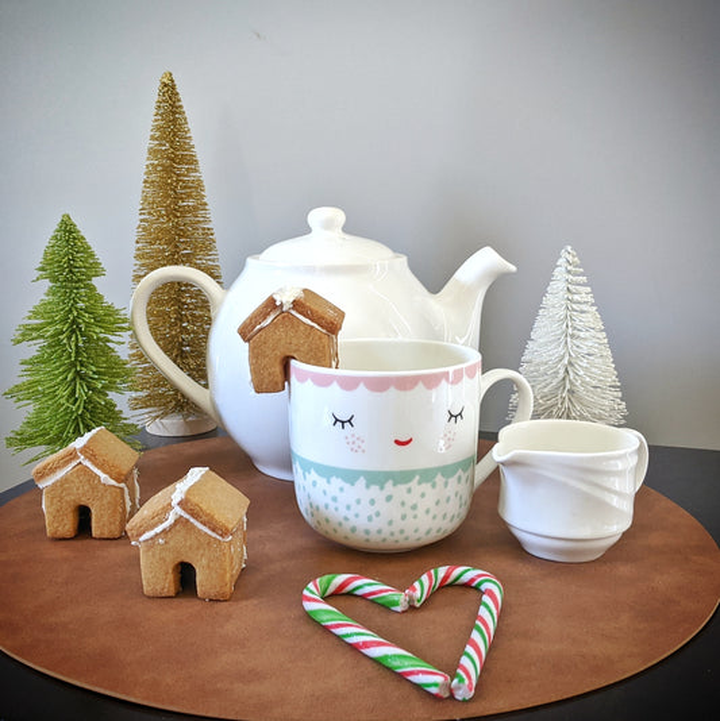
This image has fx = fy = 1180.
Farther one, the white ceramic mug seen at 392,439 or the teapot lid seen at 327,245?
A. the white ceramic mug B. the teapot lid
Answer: B. the teapot lid
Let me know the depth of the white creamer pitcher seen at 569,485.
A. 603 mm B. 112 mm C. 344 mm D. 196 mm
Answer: A. 603 mm
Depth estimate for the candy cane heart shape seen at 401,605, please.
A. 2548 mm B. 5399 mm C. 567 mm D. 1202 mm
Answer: C. 567 mm
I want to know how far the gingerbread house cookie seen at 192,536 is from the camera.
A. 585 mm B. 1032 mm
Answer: A. 585 mm
